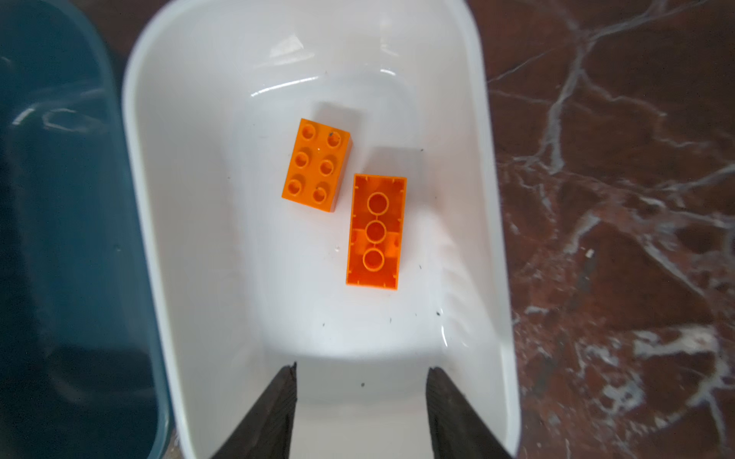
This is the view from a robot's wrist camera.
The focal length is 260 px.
Report the horizontal and vertical correction that brings the gripper in line with the teal container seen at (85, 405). Give it in centimetres.
Answer:
The end effector points straight at the teal container after shifting 20.4 centimetres left and 11.0 centimetres down.
In the picture from the camera on the wrist, what's the up/down difference between the orange lego seen at (379, 193) and the gripper's direction line? Give it in centimetres.
Answer:
To line the gripper up with the orange lego seen at (379, 193) in its own frame, it must move 3.6 centimetres up.
The teal container — how far ahead of the fingertips along the approach axis? Give it in centimetres.
Answer:
Along the tool axis, the teal container sits beyond the tool tip by 5.9 centimetres.
how far do I still have to push forward to be even with the orange lego seen at (379, 193)
Give it in centimetres.
Answer:
Only counting the approach direction, the orange lego seen at (379, 193) is forward of the fingertip plane by 8.7 centimetres.
Does the orange lego seen at (379, 193) appear on the right-hand side relative to the gripper?
Answer:
Yes.
